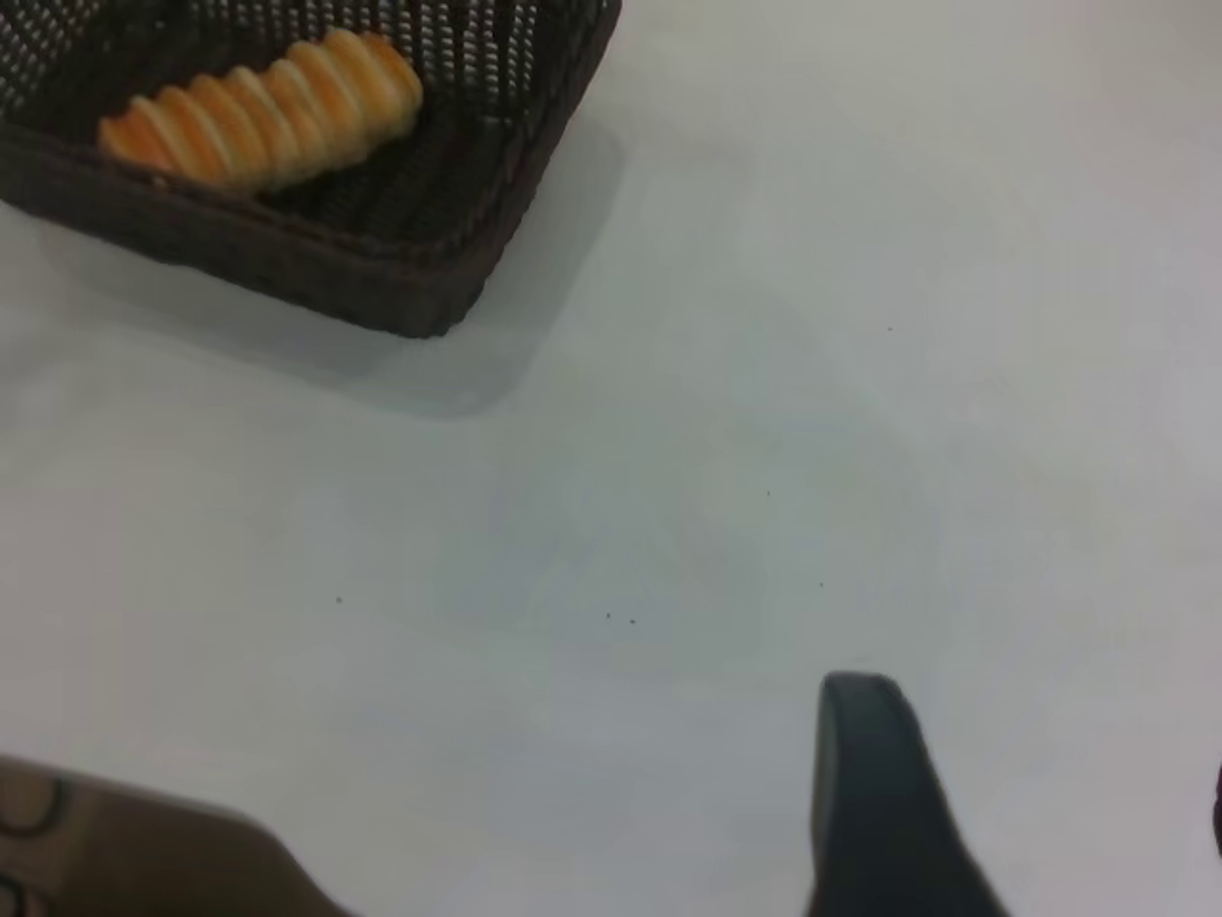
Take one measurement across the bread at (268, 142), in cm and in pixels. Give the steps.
Actual span ≈ 5.4 cm
Edge pixels: (244, 68), (283, 185)
Span in pixels = sqrt((283 - 244)^2 + (185 - 68)^2) = 123 px
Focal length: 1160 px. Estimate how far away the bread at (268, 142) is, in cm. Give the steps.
Distance from the camera = focal length * actual span / span in pixels = 1160 * 5.4 / 123 = 50.9 cm
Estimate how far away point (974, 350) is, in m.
0.535
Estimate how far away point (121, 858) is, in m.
0.411
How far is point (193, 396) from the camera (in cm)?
51.1
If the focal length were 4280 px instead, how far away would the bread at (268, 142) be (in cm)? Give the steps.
Distance from the camera = focal length * actual span / span in pixels = 4280 * 5.4 / 123 = 187.9 cm
